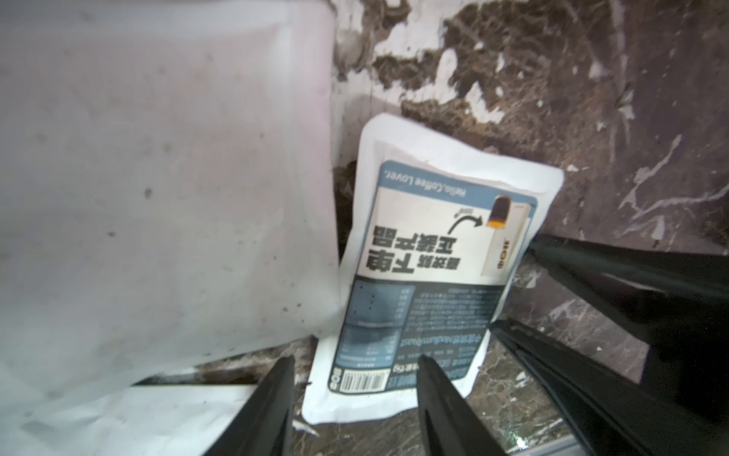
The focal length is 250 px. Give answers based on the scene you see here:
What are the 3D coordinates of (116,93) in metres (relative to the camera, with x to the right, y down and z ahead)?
(-0.061, -0.032, 0.065)

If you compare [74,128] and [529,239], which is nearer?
[74,128]

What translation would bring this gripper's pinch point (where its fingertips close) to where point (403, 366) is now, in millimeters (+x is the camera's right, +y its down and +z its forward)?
(23, 13, 29)

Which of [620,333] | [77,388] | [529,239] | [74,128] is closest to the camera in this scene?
[74,128]

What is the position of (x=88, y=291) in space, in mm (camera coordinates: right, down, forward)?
(-82, 18, 78)

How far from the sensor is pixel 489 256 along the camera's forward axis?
0.120 metres

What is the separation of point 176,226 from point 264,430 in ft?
0.199

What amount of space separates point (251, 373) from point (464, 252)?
0.338ft

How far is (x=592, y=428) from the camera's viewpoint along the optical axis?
0.102 meters

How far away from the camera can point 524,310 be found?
149 mm

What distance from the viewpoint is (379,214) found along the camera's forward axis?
3.85 inches

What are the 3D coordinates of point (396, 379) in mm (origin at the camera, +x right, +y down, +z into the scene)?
(20, 70, 126)

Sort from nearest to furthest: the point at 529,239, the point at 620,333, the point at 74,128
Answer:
the point at 74,128 → the point at 529,239 → the point at 620,333

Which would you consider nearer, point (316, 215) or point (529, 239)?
point (316, 215)

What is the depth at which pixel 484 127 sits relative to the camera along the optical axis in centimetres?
10.2

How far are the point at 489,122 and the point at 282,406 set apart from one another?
0.122 m

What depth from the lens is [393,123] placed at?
9.0cm

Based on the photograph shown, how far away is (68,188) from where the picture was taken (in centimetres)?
6.8

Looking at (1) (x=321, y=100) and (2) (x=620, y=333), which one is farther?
(2) (x=620, y=333)

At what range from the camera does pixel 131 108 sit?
66 millimetres

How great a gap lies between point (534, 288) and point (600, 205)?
0.180 ft

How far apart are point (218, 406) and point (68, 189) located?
0.296 ft

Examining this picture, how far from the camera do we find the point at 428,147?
9.6 cm

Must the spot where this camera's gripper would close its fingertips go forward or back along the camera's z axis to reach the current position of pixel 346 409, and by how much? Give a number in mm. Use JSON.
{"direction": "forward", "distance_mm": 32}

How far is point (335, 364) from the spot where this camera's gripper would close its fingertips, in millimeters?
22

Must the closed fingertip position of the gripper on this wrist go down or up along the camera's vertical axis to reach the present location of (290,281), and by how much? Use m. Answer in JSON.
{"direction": "up", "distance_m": 0.031}

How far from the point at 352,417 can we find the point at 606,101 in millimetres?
187
